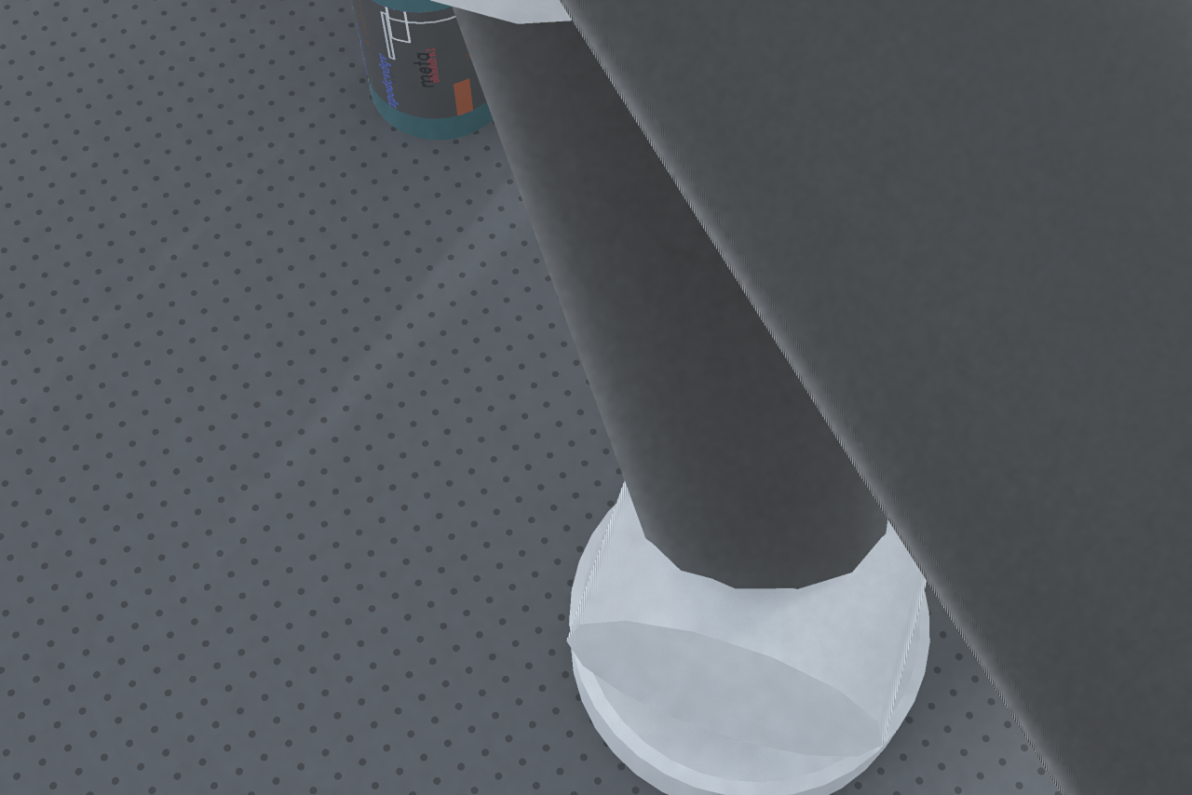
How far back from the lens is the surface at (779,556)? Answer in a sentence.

The depth is 39.8 centimetres.

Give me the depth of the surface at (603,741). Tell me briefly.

Roughly 55.3 centimetres.

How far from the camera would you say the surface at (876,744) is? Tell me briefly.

Somewhere near 44.5 centimetres.

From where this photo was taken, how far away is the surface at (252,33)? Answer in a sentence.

The camera is 68.3 centimetres from the surface at (252,33).

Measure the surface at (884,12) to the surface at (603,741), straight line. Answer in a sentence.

That's roughly 43.5 centimetres.

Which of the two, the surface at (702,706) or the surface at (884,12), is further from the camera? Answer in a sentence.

That's the surface at (702,706).

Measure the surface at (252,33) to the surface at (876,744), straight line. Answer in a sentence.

It's about 41.0 centimetres.

